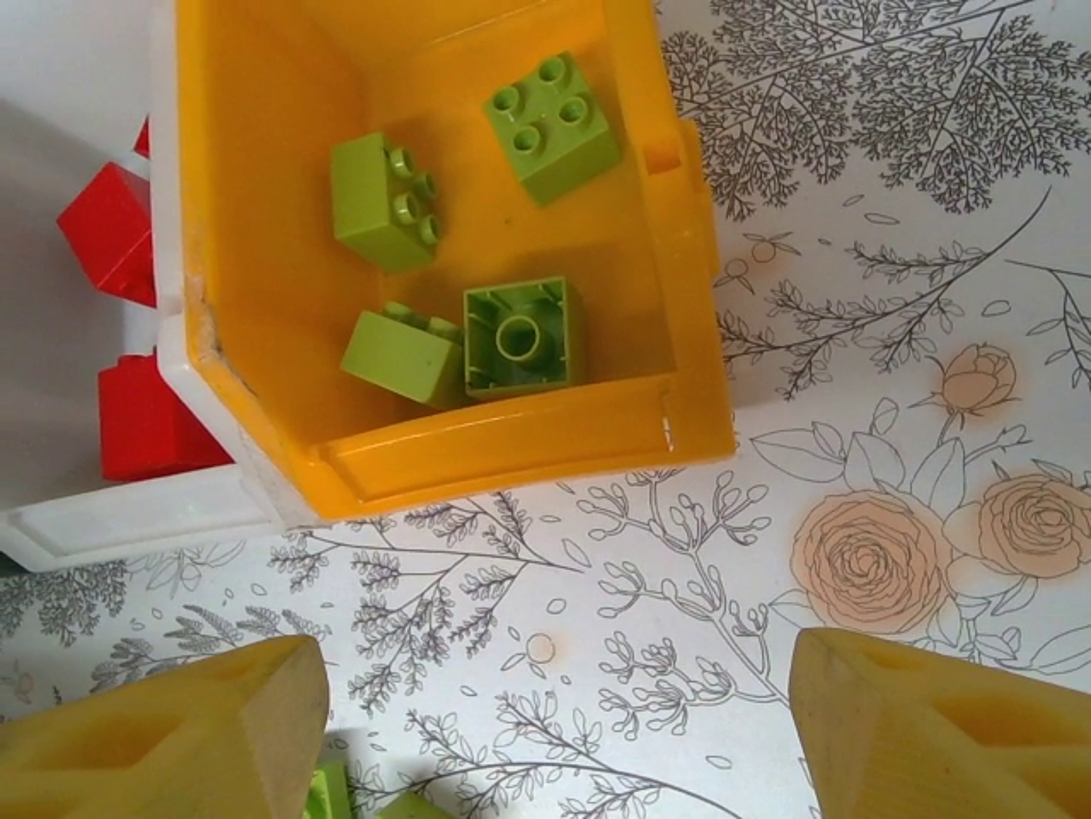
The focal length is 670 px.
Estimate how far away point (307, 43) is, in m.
0.21
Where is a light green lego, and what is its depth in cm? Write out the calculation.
Position in the image: (384, 220)
Endpoints: (380, 133), (389, 269)
Span in pixels = √((389 - 380)² + (269 - 133)²) = 136 px
Physical span ≈ 4.2 cm
Distance = focal length × physical span / span in pixels = 670 × 4.2 / 136 = 20.7 cm
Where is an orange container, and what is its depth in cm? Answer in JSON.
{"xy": [282, 77], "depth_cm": 20.1}
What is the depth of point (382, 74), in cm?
24.4
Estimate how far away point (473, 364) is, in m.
0.19
